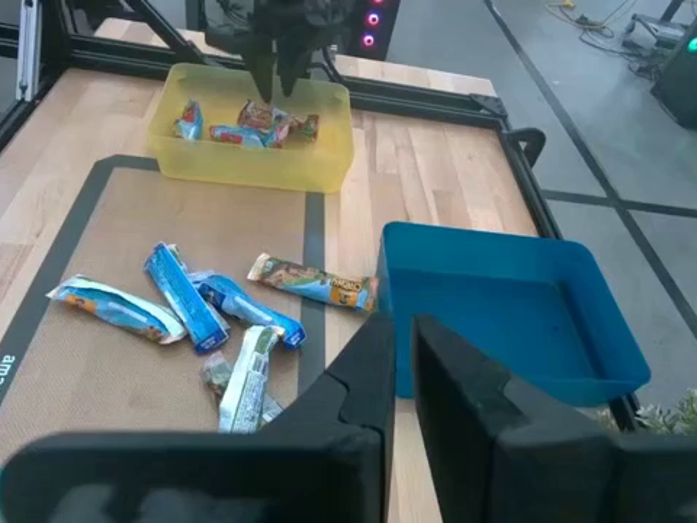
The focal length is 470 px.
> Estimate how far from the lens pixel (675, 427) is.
32.9 centimeters
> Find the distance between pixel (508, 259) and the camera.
56.7 centimeters
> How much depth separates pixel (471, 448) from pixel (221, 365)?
34.9 centimeters
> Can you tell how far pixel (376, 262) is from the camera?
53.5 centimeters
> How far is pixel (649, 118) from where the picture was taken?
300.1 centimeters
